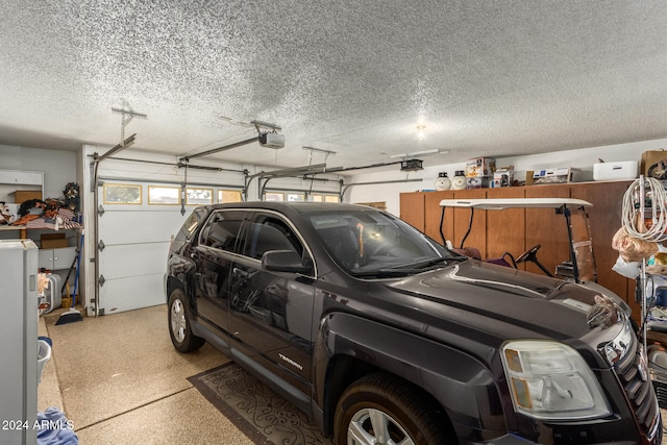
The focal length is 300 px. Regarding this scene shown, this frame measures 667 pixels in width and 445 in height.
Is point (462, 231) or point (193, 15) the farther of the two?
point (462, 231)

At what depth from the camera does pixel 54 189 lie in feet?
17.6

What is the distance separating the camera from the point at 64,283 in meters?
5.38

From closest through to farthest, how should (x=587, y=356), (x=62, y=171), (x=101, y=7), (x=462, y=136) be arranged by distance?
(x=587, y=356)
(x=101, y=7)
(x=462, y=136)
(x=62, y=171)

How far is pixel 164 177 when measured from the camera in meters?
5.87

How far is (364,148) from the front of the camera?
5359mm

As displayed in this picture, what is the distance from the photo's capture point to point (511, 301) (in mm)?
1396

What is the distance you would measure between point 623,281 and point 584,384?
15.4 feet

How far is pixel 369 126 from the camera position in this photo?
402 cm

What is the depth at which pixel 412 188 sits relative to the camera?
25.8ft

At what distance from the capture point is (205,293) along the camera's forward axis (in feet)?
9.07

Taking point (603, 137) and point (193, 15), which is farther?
point (603, 137)

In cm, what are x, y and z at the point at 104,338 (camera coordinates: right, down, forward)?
(-302, 152, 399)

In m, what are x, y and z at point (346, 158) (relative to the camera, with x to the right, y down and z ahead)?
(0.28, -1.35, 6.41)

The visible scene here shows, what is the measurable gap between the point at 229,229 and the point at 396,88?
2.02 meters

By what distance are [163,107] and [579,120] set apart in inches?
192

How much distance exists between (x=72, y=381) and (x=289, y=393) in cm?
242

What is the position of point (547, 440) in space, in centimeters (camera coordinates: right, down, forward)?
(74, 75, 104)

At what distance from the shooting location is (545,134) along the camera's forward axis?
4.38 m

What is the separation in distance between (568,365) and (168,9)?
2.54m

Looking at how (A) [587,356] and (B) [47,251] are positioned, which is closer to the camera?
(A) [587,356]

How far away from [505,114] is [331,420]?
3.58m

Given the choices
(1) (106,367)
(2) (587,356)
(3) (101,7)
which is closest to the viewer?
(2) (587,356)
